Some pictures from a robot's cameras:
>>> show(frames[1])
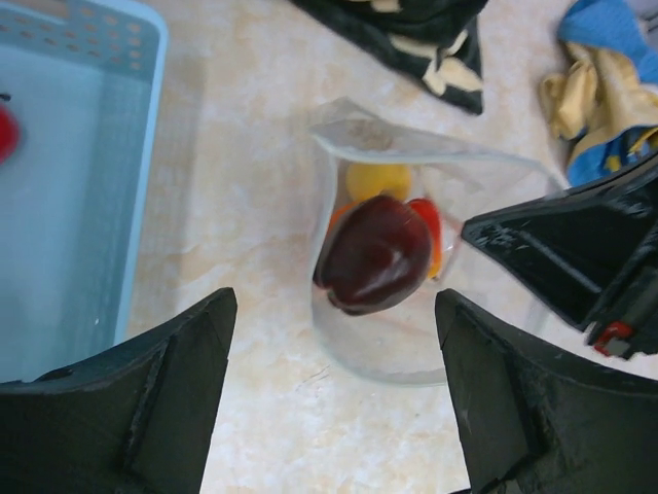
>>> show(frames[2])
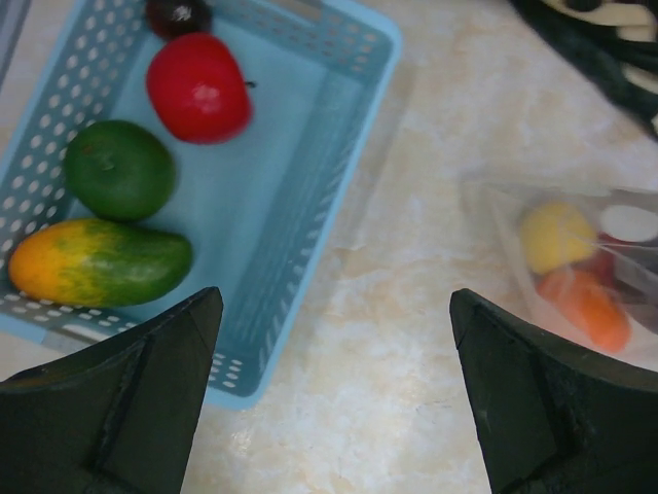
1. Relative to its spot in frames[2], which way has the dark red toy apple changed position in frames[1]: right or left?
Right.
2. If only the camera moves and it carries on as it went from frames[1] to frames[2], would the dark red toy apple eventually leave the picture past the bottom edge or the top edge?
The top edge.
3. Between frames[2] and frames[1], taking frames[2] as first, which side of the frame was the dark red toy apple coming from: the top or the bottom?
The top.
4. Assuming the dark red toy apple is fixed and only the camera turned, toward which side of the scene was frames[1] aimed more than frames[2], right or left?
Left.
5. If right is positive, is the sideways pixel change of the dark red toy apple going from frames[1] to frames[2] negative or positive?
Negative.
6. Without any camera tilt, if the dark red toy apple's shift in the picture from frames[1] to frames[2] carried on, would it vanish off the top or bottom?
Top.
